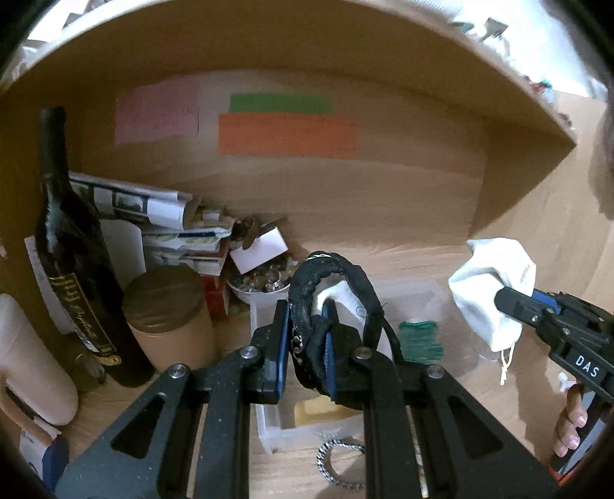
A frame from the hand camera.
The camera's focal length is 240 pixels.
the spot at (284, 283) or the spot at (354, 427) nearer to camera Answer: spot at (354, 427)
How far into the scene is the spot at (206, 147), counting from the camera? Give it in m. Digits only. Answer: 0.288
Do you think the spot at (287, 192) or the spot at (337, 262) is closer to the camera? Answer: spot at (337, 262)
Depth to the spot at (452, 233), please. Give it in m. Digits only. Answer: 0.444
